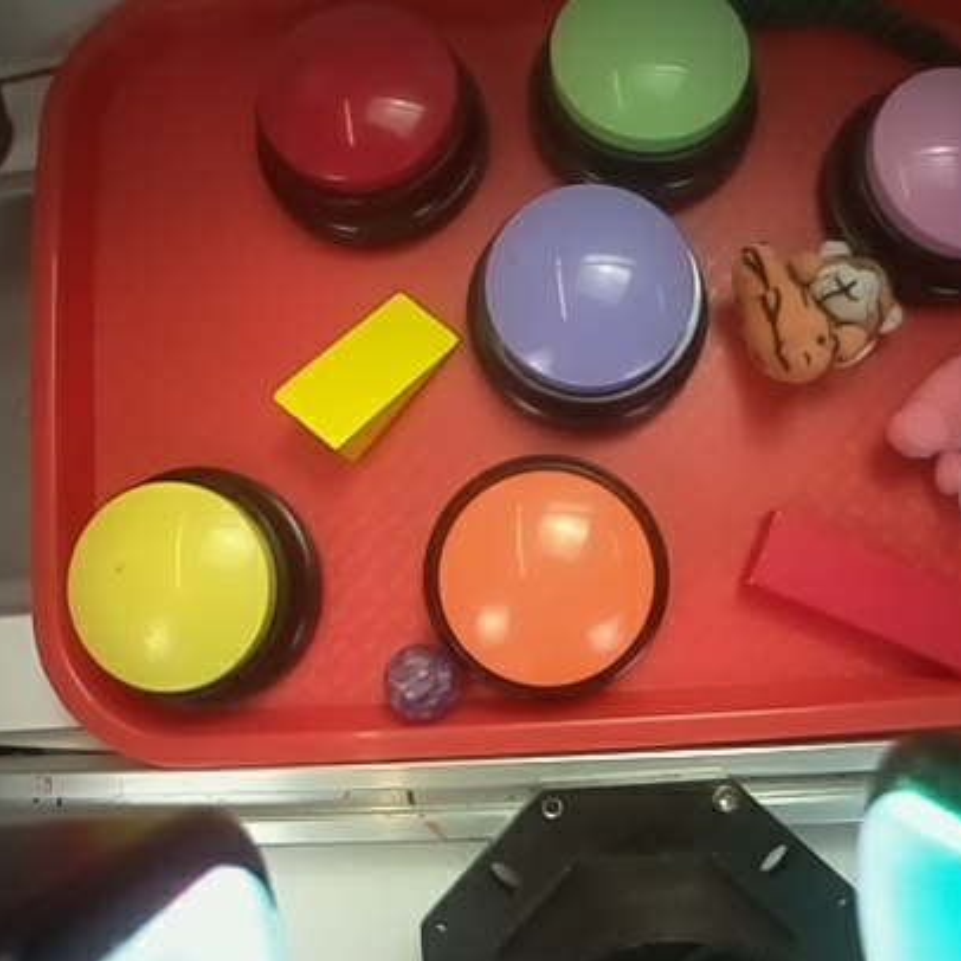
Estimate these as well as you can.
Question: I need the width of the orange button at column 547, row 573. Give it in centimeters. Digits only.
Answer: 8.1

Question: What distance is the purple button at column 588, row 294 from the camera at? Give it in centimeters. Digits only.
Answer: 25.9

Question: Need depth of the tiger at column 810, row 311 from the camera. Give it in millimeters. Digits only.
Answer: 267

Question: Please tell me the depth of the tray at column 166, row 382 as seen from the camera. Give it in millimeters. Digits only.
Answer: 290

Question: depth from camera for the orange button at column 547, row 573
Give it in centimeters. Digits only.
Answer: 25.7

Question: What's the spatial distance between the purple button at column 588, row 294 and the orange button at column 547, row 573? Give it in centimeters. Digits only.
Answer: 9.4

